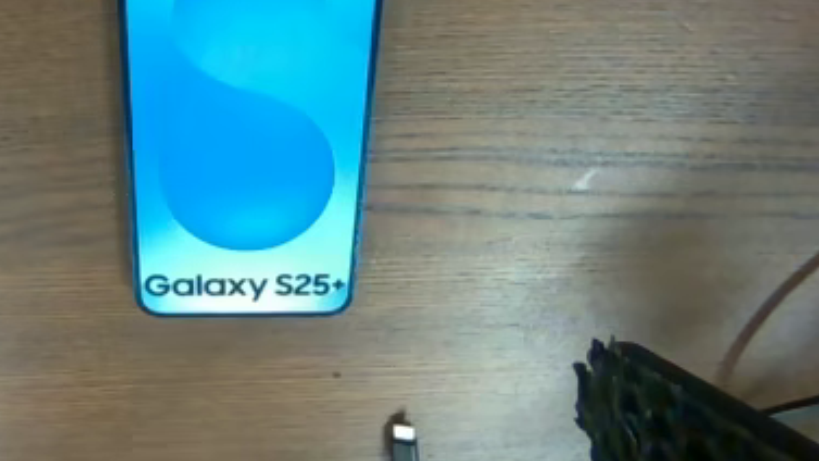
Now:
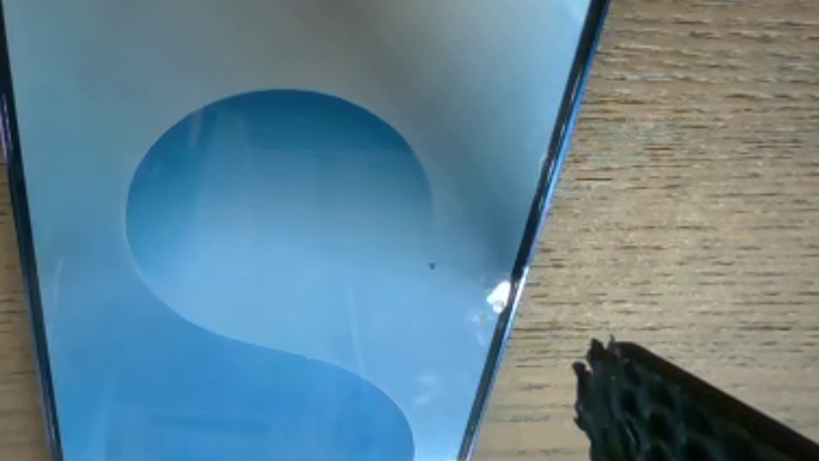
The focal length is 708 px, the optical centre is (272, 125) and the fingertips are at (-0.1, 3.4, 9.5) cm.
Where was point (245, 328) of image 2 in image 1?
[236, 76]
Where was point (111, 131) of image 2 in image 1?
out of view
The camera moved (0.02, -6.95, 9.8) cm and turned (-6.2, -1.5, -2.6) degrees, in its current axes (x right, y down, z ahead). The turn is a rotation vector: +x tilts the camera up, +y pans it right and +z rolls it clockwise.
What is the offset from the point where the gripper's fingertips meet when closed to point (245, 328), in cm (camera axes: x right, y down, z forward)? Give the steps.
Match in image 1: (236, 76)
Lens distortion: small
Without the rotation = (236, 76) rotated by (6.2, 1.5, 2.6) degrees = (258, -3)
Disparity in y = -3 - 328 = -331 px
Pixels from centre = -3 - 125 = -128 px
Depth = (focal length × move down - pixels from centre × move ahead) / disparity = (708 × (-6.95) - (-128) × 9.8) / (-331) = (-4920.6 - (-1254.4)) / (-331) = -3666.2 / (-331) = 11.1 cm
Right of the camera = (x - centre x) × depth / focal length = (245 - 272) × 11.1 / 708 = -0.4 cm
Down from the camera = (y - centre y) × depth / focal length = (328 - 125) × 11.1 / 708 = 3.2 cm
Offset = (right, down, depth) - fingertips = (-0.4, 3.2, 11.1) - (-0.1, 3.4, 9.5) = (-0.3, -0.2, 1.6) cm
Between the fingers? maybe
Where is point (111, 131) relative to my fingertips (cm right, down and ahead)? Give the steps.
Match in image 1: out of view, so can't triangulate
Depth ≈ 9.3 cm
Right of the camera = (x - centre x) × depth / focal length = (111 - 272) × 9.3 / 708 = -2.1 cm
Down from the camera = (y - centre y) × depth / focal length = (131 - 125) × 9.3 / 708 = 0.1 cm
Offset = (right, down, depth) - fingertips = (-2.1, 0.1, 9.3) - (-0.1, 3.4, 9.5) = (-2.0, -3.3, -0.2) cm
Between the fingers? no
